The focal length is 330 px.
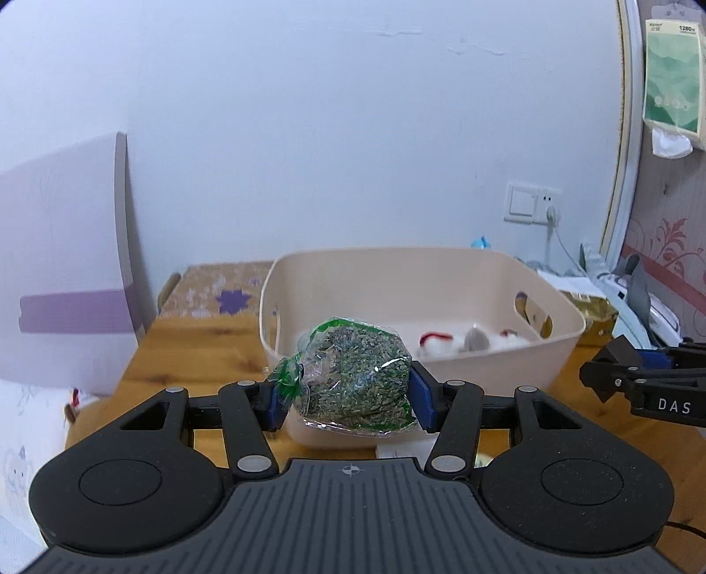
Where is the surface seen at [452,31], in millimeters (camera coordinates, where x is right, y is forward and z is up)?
(197, 474, 505)

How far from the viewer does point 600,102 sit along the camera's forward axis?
562 mm

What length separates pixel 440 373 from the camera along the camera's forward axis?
220 mm

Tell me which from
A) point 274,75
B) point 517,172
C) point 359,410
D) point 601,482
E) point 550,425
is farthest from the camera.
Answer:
point 517,172

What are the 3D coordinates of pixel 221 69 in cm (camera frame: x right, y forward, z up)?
(-23.3, 45.9, 39.2)

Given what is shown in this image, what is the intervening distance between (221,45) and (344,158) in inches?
12.83

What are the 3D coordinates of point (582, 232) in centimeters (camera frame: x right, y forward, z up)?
(63.4, 73.5, 15.6)

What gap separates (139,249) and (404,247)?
0.545 meters

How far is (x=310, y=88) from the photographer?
1.660 feet

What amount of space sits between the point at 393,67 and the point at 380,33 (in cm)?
7.3

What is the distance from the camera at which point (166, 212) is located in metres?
0.562

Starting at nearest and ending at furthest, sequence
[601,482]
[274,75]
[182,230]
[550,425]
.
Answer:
[601,482] → [550,425] → [274,75] → [182,230]

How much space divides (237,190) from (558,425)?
0.609 metres

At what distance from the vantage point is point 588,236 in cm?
74.3

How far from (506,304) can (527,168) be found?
419 mm

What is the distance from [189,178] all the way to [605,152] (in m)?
1.003

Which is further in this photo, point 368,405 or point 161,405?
point 368,405

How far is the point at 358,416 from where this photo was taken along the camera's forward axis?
0.417 feet

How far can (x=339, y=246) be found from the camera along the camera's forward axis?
2.149 feet

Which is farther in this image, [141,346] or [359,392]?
[141,346]

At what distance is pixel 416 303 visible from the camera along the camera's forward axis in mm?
430

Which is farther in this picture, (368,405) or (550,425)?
(368,405)

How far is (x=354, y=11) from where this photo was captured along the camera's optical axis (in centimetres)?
44.1
